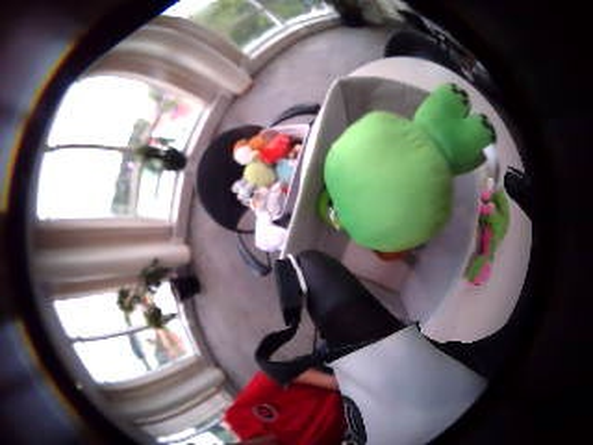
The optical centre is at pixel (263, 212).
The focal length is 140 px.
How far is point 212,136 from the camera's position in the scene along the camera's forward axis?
0.579m
